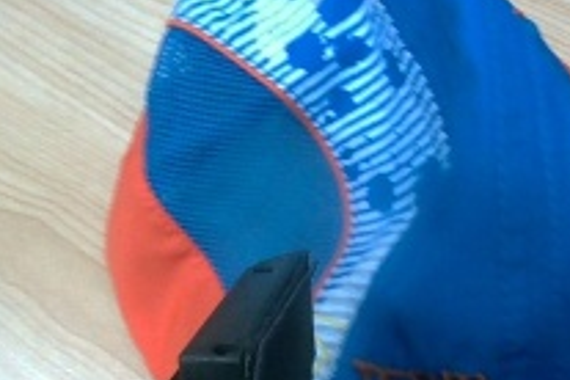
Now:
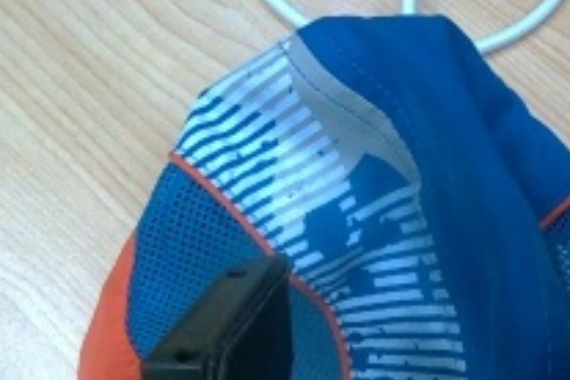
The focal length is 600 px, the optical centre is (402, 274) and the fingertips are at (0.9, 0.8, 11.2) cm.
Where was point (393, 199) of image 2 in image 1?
[356, 18]
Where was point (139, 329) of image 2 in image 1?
[160, 171]
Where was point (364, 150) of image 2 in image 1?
out of view
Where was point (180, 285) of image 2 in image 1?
[192, 126]
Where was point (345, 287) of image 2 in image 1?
[329, 110]
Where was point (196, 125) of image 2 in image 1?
out of view
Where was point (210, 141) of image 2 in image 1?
[200, 5]
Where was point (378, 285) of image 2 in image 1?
[357, 101]
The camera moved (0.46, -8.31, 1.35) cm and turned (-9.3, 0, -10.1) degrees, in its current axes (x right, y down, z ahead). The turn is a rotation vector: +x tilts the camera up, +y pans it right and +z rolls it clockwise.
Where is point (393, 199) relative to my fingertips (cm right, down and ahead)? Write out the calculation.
Match in image 1: (356, 18)
Lens distortion: small
Corrected for the turn = (356, 18) rotated by (9.3, 0, 10.1) degrees = (411, -111)
Parallax in y = -111 − 199 = -310 px
Pixels from centre = -111 − 274 = -385 px
Depth = (focal length × move down − pixels from centre × move ahead) / parallax = (600 × (-8.31) − (-385) × 1.35) / (-310) = (-4986 − (-519.75)) / (-310) = -4466.25 / (-310) = 14.4 cm
Right of the camera = (x − centre x) × depth / focal length = (393 − 402) × 14.4 / 600 = -0.2 cm
Down from the camera = (y − centre y) × depth / focal length = (199 − 274) × 14.4 / 600 = -1.8 cm
Offset = (right, down, depth) − fingertips = (-0.2, -1.8, 14.4) − (0.9, 0.8, 11.2) = (-1.1, -2.6, 3.2) cm
Between the fingers? no
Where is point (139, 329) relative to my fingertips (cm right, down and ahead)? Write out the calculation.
Match in image 1: (160, 171)
Lens distortion: small
Corrected for the turn = (160, 171) rotated by (9.3, 0, 10.1) degrees = (180, 24)
Parallax in y = 24 − 329 = -305 px
Pixels from centre = 24 − 274 = -250 px
Depth = (focal length × move down − pixels from centre × move ahead) / parallax = (600 × (-8.31) − (-250) × 1.35) / (-305) = (-4986 − (-337.5)) / (-305) = -4648.5 / (-305) = 15.2 cm
Right of the camera = (x − centre x) × depth / focal length = (139 − 402) × 15.2 / 600 = -6.7 cm
Down from the camera = (y − centre y) × depth / focal length = (329 − 274) × 15.2 / 600 = 1.4 cm
Offset = (right, down, depth) − fingertips = (-6.7, 1.4, 15.2) − (0.9, 0.8, 11.2) = (-7.6, 0.6, 4.0) cm
Between the fingers? no
